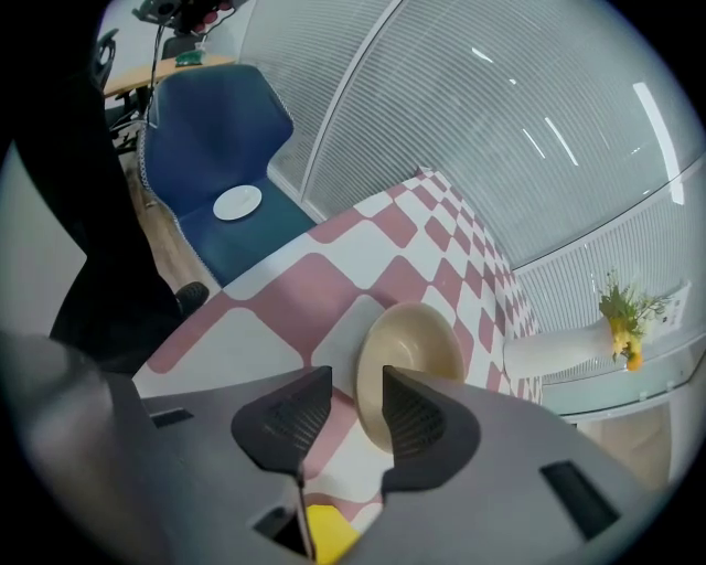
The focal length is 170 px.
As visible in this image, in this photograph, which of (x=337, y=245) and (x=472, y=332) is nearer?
(x=337, y=245)

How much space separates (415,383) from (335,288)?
0.107m

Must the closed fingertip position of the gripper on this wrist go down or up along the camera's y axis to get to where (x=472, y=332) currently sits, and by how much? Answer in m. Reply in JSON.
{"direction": "down", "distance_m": 0.033}

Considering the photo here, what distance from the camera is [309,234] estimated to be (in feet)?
0.548

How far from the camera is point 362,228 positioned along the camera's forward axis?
20.8 centimetres

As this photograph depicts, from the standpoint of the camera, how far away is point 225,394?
54 millimetres

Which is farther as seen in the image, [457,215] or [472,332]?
[457,215]

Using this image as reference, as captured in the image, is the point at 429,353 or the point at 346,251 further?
the point at 346,251

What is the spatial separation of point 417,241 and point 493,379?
1.016 ft

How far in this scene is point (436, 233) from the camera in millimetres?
308

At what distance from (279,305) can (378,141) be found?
2.698 feet

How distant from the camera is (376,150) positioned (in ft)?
2.109

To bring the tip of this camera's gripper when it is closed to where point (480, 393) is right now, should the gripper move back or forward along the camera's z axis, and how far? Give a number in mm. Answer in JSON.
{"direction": "back", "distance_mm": 52}

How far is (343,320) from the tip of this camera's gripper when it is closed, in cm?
4.9

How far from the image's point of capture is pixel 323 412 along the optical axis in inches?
3.86

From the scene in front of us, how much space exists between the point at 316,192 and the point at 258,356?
113.0cm

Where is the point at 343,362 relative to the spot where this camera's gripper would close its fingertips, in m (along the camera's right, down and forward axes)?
(-0.004, 0.015, 0.030)

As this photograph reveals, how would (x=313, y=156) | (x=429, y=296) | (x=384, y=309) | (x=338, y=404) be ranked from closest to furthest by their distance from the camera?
(x=338, y=404) → (x=384, y=309) → (x=429, y=296) → (x=313, y=156)

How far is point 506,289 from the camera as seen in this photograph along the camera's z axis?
45.3 cm

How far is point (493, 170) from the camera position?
44.2 cm

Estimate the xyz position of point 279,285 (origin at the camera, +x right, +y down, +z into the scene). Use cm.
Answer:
(-6.5, 0.2, 13.4)

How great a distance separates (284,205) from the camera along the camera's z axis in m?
0.553

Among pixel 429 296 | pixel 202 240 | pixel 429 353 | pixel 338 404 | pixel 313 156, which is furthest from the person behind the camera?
pixel 313 156

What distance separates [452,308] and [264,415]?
272 millimetres

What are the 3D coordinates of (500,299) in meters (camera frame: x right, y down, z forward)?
(0.403, 0.045, 0.385)

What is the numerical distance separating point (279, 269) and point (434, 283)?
21.2 centimetres

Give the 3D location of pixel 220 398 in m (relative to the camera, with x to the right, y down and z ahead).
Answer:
(-0.057, 0.049, 0.050)
